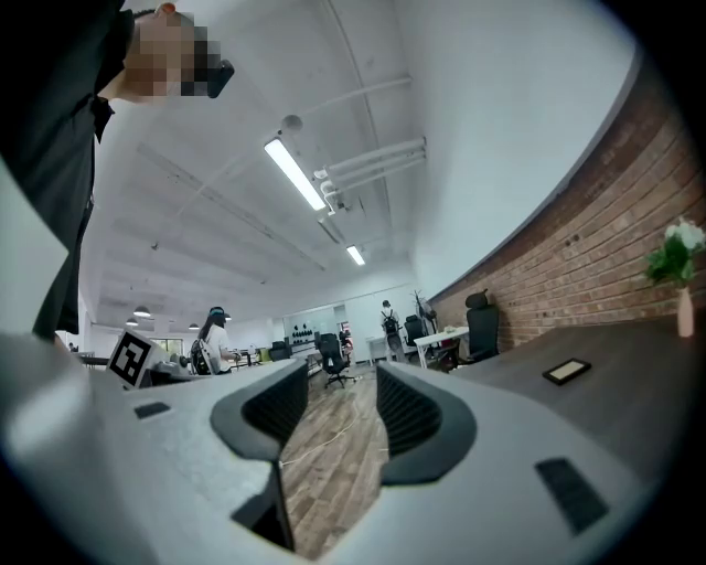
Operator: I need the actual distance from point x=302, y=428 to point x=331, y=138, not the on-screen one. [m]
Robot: 3.727 meters.
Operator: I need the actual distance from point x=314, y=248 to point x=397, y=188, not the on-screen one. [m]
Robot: 2.712 meters.
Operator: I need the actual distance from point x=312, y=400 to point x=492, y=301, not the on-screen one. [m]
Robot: 3.197 meters.
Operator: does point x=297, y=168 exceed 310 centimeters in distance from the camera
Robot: No.
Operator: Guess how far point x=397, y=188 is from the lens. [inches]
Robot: 99.9 inches.
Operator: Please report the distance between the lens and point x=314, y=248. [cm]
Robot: 453.4 centimeters.
